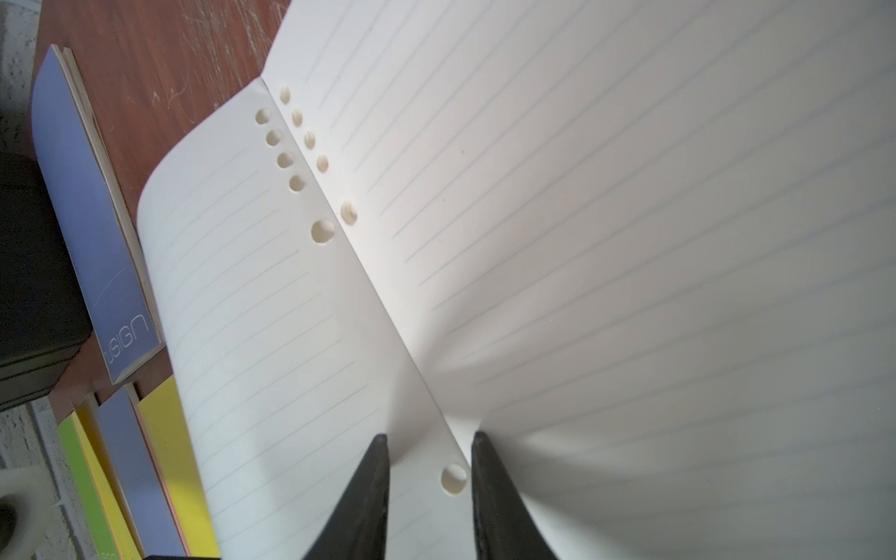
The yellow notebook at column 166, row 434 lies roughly 25.2 cm from the fingertips.
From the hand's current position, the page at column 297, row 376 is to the left.
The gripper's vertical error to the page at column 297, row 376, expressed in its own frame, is 1.0 cm up.
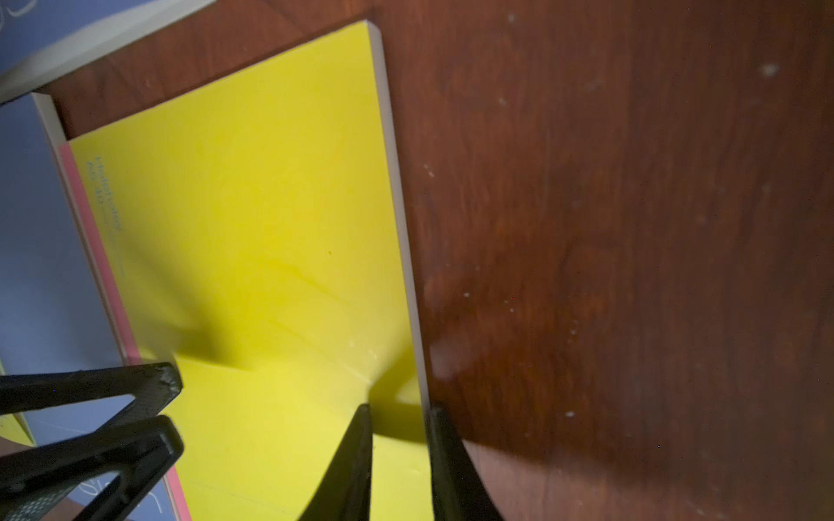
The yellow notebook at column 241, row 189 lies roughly 9.0 cm from the fingertips.
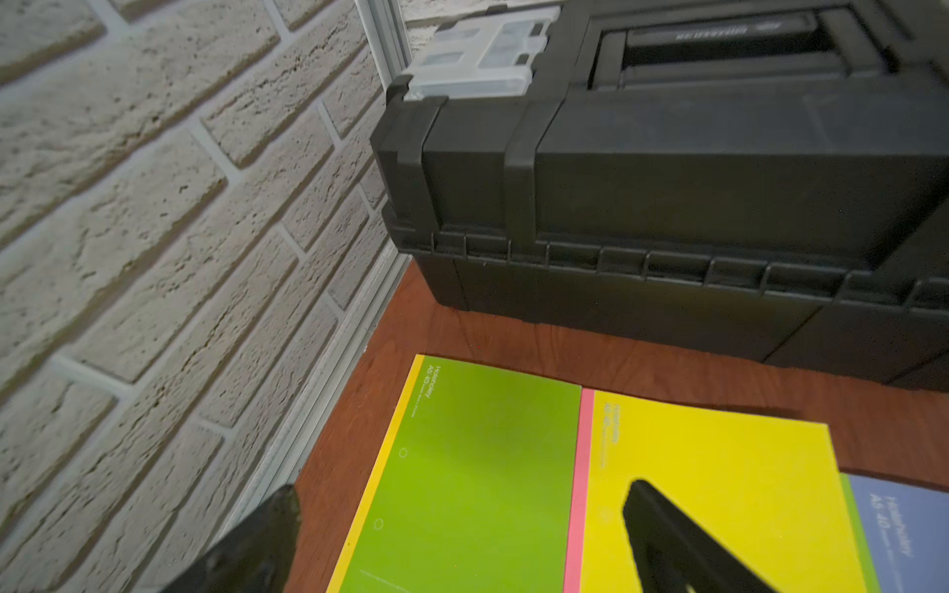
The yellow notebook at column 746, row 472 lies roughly 22.5 cm from the fingertips.
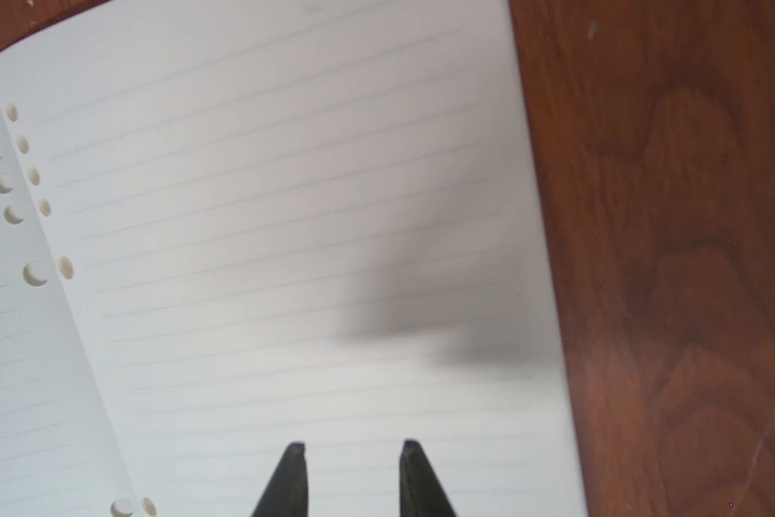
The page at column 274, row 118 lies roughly 8.3 cm from the fingertips.
